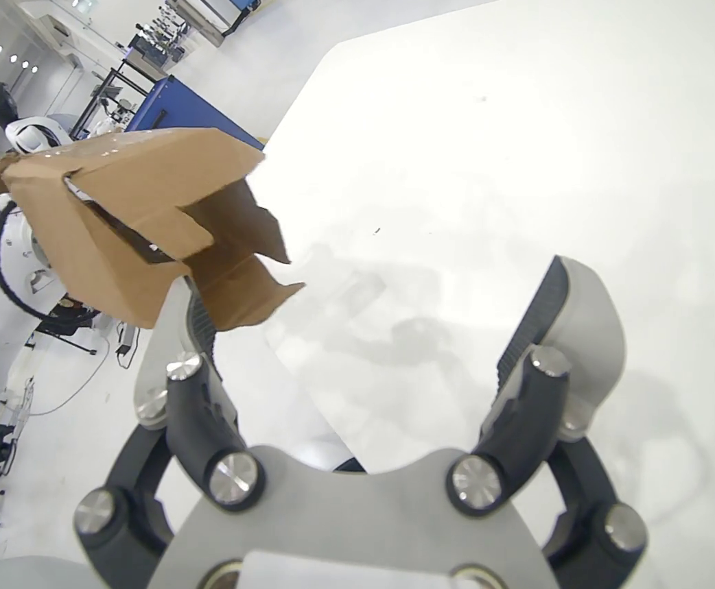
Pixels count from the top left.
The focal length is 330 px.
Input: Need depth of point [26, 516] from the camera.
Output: About 2.95 m.
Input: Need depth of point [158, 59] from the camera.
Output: About 4.54 m.
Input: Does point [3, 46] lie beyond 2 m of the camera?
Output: Yep.
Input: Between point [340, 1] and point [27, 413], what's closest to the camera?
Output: Point [340, 1].
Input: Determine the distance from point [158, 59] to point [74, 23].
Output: About 1.36 m.
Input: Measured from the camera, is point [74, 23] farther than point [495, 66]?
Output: Yep.
